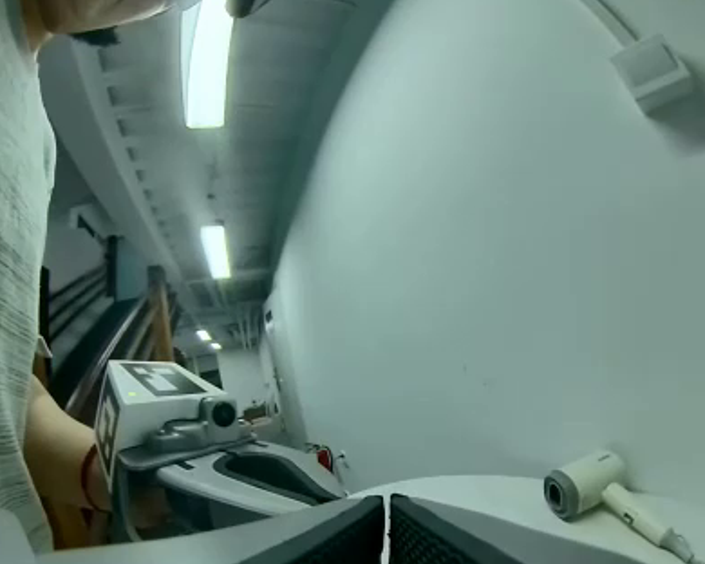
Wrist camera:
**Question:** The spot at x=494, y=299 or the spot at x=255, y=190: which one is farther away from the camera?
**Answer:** spot at x=255, y=190

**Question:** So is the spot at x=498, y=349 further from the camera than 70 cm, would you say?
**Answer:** No.

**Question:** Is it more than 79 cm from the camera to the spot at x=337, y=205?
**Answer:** Yes.

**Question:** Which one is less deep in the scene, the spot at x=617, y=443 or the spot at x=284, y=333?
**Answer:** spot at x=617, y=443

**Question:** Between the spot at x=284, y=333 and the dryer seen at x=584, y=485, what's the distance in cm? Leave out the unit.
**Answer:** 272.3

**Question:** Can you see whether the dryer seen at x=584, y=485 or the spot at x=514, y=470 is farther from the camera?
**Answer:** spot at x=514, y=470

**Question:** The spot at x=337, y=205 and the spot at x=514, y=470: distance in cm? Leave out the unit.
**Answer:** 116.7

